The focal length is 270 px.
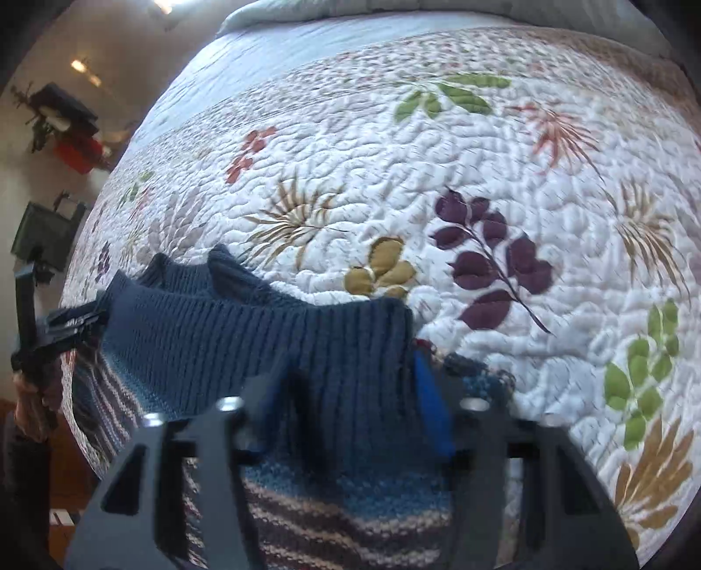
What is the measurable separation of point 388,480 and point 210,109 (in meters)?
0.652

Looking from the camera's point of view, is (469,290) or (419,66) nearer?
(469,290)

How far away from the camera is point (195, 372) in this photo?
0.477 ft

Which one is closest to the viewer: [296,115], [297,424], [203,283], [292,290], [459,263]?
[297,424]

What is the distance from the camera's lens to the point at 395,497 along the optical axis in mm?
95

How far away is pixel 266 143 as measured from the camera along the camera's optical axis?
10.37 inches

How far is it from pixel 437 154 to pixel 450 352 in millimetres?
137

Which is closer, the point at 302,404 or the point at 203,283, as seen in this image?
the point at 302,404

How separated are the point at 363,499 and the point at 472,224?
0.159 meters

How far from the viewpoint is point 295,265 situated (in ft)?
0.598

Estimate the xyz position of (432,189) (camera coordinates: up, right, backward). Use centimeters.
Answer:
(6.5, 5.3, -16.3)

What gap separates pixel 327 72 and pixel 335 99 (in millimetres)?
103

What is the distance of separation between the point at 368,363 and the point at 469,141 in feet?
0.558

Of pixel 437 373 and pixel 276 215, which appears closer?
pixel 437 373

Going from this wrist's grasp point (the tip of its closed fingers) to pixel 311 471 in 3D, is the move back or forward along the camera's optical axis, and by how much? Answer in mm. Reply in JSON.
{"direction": "back", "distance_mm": 22}

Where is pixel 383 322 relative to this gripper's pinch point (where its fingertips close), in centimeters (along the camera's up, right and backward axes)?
(2.0, 1.4, -0.1)

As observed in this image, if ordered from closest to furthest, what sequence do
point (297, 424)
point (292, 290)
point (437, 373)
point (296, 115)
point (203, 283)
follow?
point (437, 373), point (297, 424), point (292, 290), point (203, 283), point (296, 115)

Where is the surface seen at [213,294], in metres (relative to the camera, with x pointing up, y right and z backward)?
(-0.005, -0.108, -0.189)

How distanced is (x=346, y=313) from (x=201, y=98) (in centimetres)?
74.2

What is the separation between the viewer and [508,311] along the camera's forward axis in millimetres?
123

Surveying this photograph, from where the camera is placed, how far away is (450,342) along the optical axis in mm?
129

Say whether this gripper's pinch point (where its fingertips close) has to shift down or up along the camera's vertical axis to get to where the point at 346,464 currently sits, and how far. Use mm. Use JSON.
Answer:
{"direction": "down", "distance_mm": 44}

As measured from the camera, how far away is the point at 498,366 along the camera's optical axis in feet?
0.380

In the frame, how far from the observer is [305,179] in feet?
0.695

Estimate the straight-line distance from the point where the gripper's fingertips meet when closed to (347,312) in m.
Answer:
0.025

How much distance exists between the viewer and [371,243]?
16.6 cm

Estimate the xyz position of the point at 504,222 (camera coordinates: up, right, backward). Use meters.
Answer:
(0.039, 0.090, -0.138)
